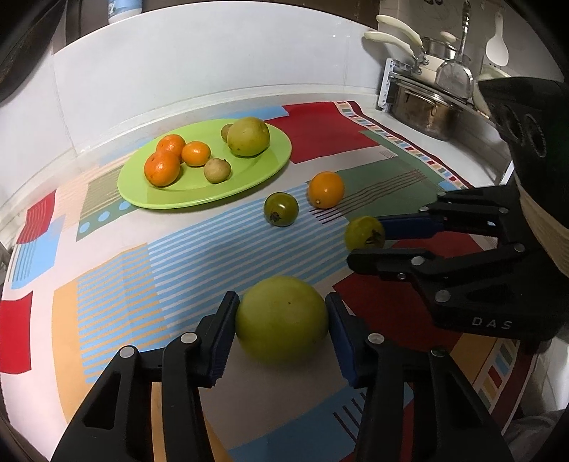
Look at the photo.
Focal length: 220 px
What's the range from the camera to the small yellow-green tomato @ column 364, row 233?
12.9 cm.

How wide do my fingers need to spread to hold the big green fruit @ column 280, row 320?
4.3 cm.

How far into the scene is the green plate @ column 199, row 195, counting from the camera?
18.0 cm.

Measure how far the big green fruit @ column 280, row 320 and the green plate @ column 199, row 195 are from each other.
13.8 cm.

